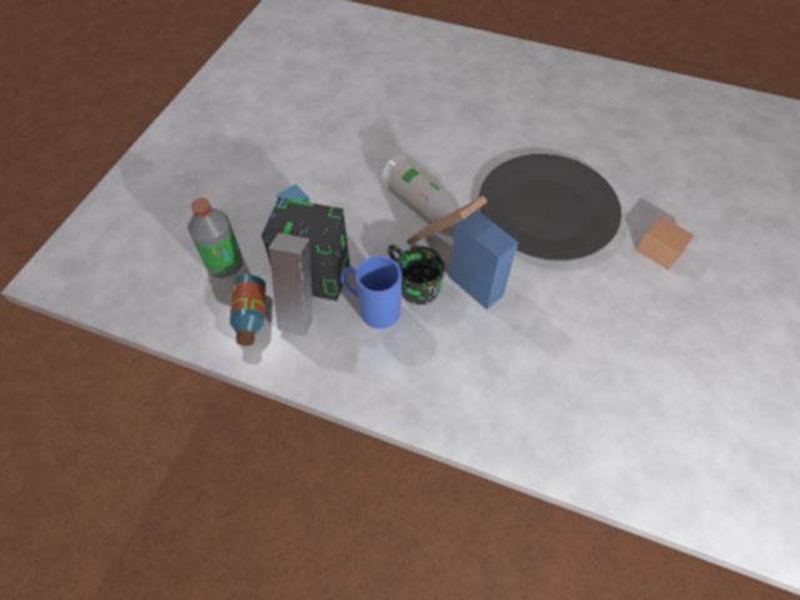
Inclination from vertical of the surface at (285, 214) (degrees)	90
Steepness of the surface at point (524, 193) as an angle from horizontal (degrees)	0
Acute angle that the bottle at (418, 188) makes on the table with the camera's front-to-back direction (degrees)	42
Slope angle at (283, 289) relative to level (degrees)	73
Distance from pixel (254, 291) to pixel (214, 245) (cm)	10
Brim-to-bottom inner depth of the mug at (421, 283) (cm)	7
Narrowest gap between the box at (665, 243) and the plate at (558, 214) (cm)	4
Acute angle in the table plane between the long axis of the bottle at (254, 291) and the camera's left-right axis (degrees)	86
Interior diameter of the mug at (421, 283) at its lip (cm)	8
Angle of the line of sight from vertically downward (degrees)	33
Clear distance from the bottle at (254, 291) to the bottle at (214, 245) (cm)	4
